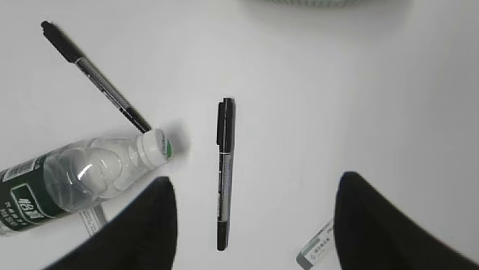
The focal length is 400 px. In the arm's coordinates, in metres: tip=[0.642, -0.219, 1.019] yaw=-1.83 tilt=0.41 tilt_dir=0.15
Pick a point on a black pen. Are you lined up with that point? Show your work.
Black pen: at (65, 46)
Where the gripper would land: (295, 136)
Offset right in the image ≈ -0.210 m
Offset up in the image ≈ 0.081 m
Image right, in the arm's axes = (cos(yaw), sin(yaw)) = (cos(-1.83), sin(-1.83)) = (-0.256, -0.967)
Image up, in the arm's axes = (-sin(yaw), cos(yaw)) = (0.967, -0.256)
Move = offset right × image right + offset up × image up = -0.210 × (-0.256, -0.967) + 0.081 × (0.967, -0.256) = (0.132, 0.182) m
Goal = tip + move = (0.642, -0.219) + (0.132, 0.182) = (0.774, -0.037) m
Distance to move = √(0.132² + 0.182²) = 0.225 m
Lined up (within 0.02 m)? 0.225 ≥ 0.02, so no
